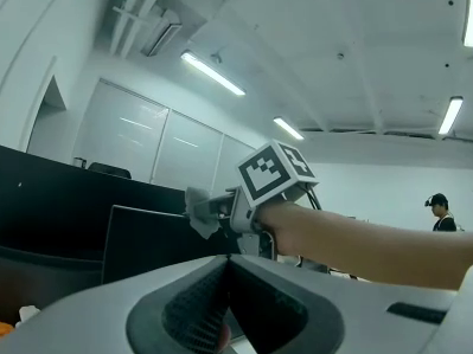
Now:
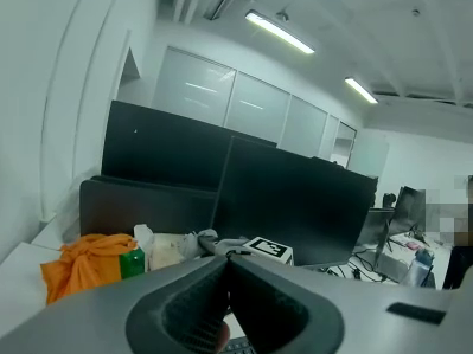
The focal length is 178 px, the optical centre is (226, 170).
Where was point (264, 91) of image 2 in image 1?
[197, 130]
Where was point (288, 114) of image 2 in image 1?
[221, 151]
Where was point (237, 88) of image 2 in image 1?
[170, 126]
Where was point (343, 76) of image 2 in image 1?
[271, 116]
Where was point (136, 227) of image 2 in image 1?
[23, 309]
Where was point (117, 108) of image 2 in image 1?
[1, 155]
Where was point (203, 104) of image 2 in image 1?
[132, 142]
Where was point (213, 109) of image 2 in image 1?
[144, 147]
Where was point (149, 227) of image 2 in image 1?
[41, 310]
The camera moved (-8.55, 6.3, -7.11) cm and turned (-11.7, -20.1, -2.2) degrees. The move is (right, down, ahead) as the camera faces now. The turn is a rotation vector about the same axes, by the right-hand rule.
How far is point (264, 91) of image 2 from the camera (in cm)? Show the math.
In image 1: (197, 130)
Lens distortion: small
Corrected for the turn = (197, 130) rotated by (11.7, 20.1, 2.2) degrees = (263, 89)
Disparity in y = 89 - 91 = -2 px, too small to triangulate
Depth ~ 306.3 cm
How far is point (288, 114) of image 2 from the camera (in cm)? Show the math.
In image 1: (221, 151)
Lens distortion: small
Corrected for the turn = (221, 151) rotated by (11.7, 20.1, 2.2) degrees = (289, 111)
Disparity in y = 111 - 114 = -3 px, too small to triangulate
Depth ~ 335.5 cm
